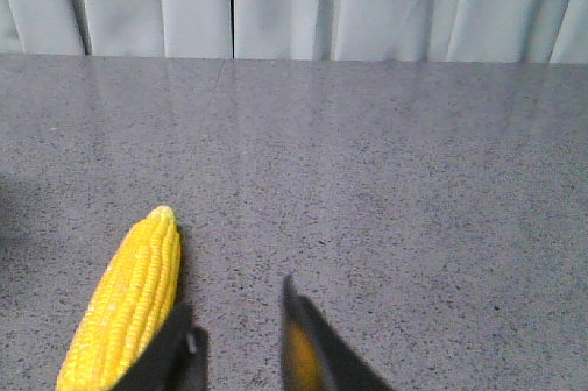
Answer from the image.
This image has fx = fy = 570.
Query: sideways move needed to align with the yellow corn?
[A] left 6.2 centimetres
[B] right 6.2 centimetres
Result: [A]
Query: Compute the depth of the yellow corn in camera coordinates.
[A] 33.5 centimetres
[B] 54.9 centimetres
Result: [A]
